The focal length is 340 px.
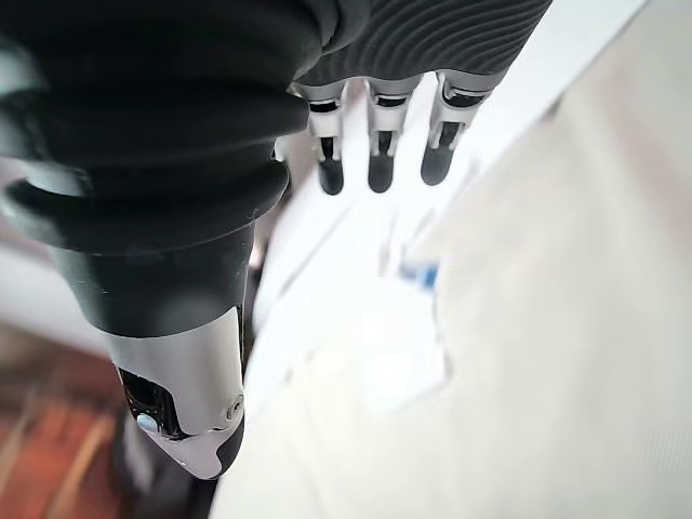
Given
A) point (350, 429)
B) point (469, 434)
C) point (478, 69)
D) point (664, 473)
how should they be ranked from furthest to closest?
point (350, 429), point (469, 434), point (664, 473), point (478, 69)

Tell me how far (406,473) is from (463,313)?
211 millimetres

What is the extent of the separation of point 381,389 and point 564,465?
24.2 cm

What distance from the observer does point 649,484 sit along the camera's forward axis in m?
0.253

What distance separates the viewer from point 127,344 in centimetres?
6.2

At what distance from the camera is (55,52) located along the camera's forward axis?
0.038 meters

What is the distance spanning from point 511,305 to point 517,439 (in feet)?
0.459

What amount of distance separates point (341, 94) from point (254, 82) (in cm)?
7.7

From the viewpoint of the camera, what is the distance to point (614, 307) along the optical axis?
1.013 feet

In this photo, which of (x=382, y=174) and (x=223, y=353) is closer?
(x=223, y=353)

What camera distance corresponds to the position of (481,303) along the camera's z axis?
0.425 metres

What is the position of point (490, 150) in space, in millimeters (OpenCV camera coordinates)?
(246, -193, 537)

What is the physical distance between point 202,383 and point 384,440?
1.479ft

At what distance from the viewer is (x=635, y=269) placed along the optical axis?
30.7cm

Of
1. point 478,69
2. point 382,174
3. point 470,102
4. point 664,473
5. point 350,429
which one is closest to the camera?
point 478,69

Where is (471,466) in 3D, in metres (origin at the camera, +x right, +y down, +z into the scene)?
(0.146, 0.203, 0.359)

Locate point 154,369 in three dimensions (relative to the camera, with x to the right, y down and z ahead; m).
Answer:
(-0.035, 0.019, 0.066)

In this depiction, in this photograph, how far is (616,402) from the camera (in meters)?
0.286

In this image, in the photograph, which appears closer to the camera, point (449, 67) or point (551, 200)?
point (449, 67)

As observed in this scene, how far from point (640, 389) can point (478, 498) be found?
0.595 feet

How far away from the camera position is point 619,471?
0.272 meters

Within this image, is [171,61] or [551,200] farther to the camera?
[551,200]

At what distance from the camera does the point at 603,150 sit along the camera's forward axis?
0.379 m
